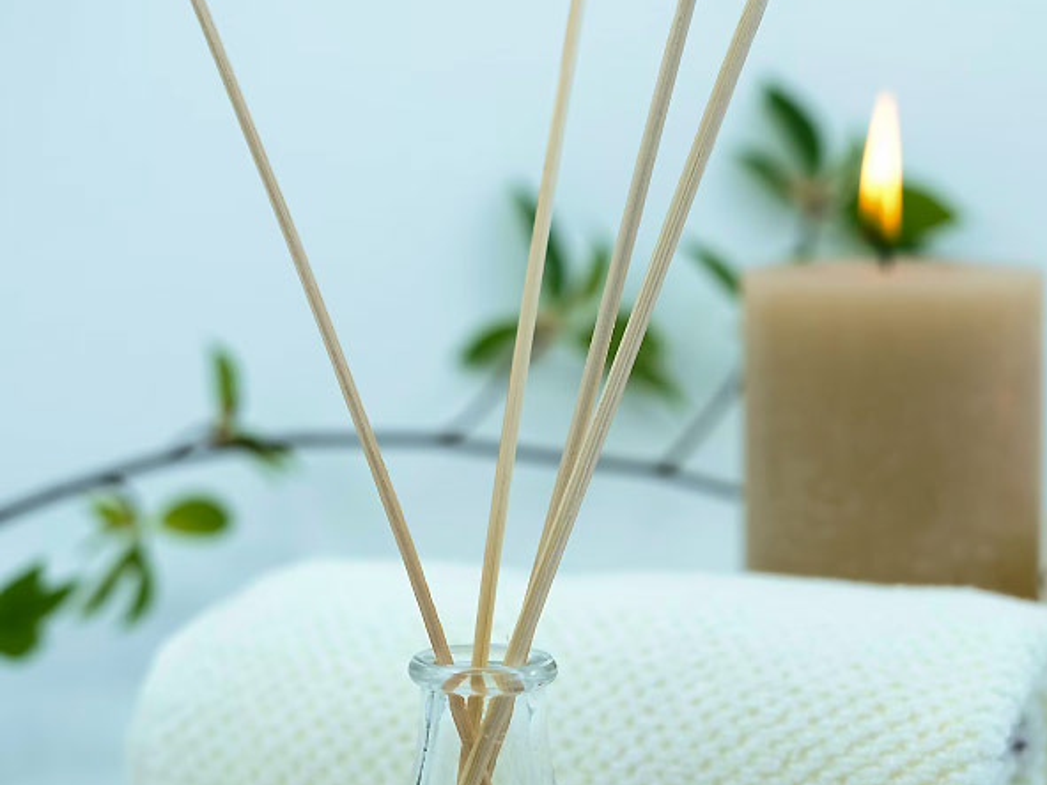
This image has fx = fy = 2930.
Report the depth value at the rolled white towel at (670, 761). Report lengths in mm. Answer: Looks like 583 millimetres.
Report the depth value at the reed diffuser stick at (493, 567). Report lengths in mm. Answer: Looks like 520 millimetres.
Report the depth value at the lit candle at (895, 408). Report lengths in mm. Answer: Looks like 665 millimetres.
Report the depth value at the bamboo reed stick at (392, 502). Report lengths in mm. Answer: Looks like 512 millimetres.
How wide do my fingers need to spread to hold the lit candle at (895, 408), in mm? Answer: I'd say 68 millimetres.
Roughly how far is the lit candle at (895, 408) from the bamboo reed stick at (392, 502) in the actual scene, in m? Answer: Around 0.184 metres.
